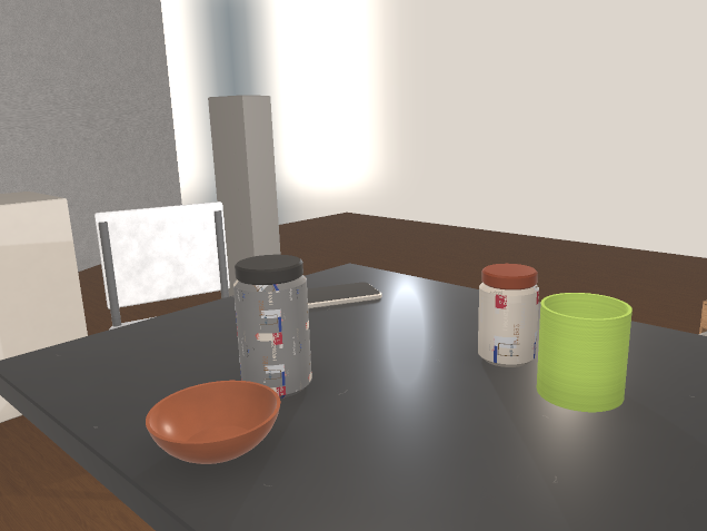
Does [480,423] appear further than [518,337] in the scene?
No

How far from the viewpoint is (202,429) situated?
522mm

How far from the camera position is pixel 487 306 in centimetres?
62.3

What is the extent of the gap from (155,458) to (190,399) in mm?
59

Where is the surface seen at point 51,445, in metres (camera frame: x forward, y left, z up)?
(2.187, 1.096, -0.657)

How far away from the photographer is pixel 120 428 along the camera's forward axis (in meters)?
0.54

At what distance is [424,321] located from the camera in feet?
2.58

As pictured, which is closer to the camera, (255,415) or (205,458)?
(205,458)

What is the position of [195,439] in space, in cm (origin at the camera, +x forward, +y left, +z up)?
(50.8, 13.5, -14.9)

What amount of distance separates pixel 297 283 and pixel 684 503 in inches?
14.41

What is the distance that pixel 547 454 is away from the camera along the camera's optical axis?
18.33 inches

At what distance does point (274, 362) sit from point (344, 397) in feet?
0.26

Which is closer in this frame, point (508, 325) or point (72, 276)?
point (508, 325)

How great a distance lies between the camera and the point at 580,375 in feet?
1.71

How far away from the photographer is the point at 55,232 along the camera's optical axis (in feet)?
7.89

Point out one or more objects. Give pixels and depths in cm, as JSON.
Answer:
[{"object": "mug", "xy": [583, 351], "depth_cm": 51.6}, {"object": "jar", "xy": [508, 314], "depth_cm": 61.0}, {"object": "phone", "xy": [341, 294], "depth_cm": 89.0}]

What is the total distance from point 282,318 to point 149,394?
0.549 ft

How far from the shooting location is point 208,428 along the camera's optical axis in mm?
525
